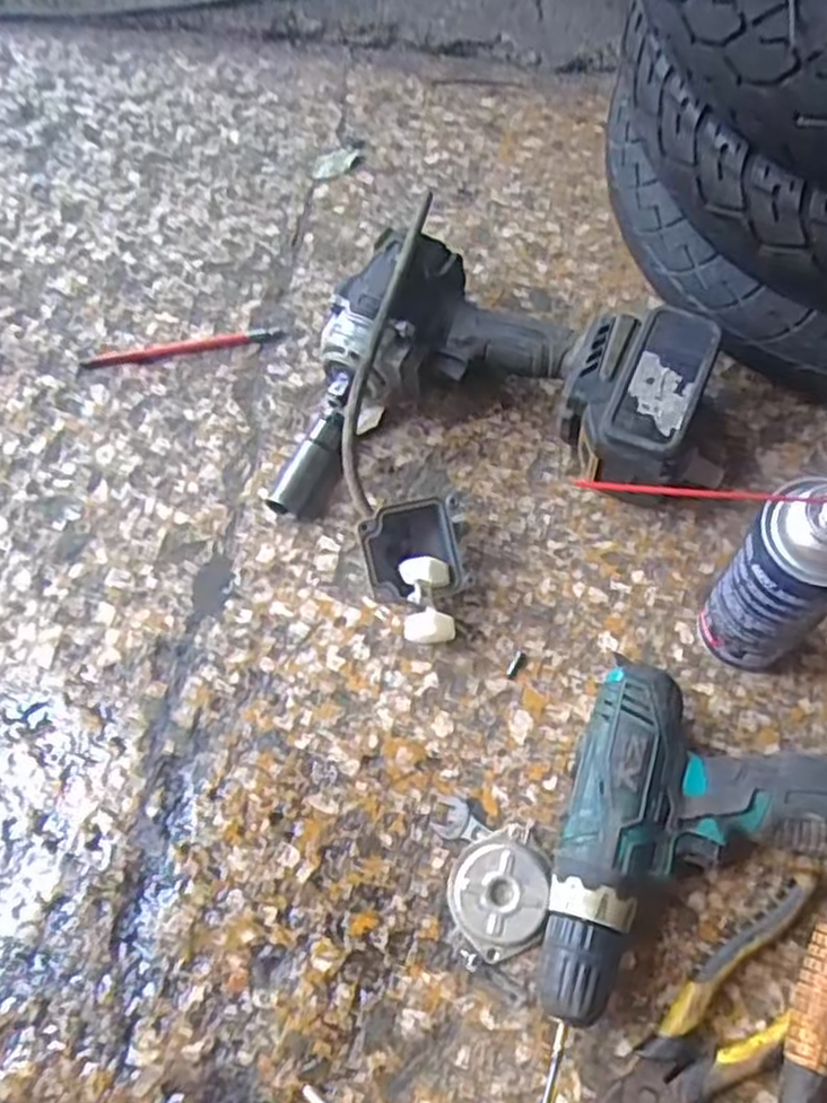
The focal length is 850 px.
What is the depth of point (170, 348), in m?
0.613
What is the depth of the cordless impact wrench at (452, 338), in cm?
55.7
